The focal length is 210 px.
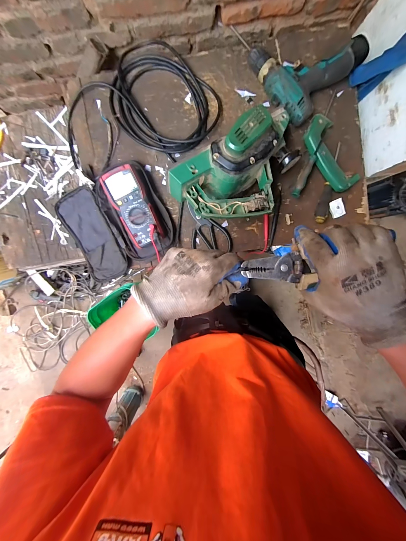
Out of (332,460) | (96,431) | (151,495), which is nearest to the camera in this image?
(151,495)

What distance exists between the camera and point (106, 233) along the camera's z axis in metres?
0.50

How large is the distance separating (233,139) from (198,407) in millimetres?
398

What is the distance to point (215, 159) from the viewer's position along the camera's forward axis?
0.36m

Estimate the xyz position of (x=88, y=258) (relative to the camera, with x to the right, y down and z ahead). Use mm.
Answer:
(-271, -28, 506)

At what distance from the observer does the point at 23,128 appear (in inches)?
18.65

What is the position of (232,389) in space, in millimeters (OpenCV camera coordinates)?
(41, 166, 299)

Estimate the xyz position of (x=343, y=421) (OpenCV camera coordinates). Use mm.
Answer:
(723, 778, 1105)

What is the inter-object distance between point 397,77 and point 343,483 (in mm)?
647

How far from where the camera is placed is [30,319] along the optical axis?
1271mm

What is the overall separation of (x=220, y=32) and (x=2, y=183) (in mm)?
680

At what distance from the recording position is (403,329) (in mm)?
219

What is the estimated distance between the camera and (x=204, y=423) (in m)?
0.25

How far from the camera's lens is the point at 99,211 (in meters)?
0.49

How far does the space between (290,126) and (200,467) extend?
0.62 meters

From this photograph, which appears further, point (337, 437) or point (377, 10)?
point (377, 10)

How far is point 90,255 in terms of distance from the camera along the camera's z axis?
0.51 meters

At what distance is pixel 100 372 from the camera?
266mm

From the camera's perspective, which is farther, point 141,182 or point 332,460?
point 141,182

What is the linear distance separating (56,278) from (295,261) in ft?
4.33

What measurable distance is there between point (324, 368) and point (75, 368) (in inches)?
50.42

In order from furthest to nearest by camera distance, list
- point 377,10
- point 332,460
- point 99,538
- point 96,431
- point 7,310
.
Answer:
1. point 7,310
2. point 377,10
3. point 96,431
4. point 332,460
5. point 99,538

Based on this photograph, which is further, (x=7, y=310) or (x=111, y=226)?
(x=7, y=310)
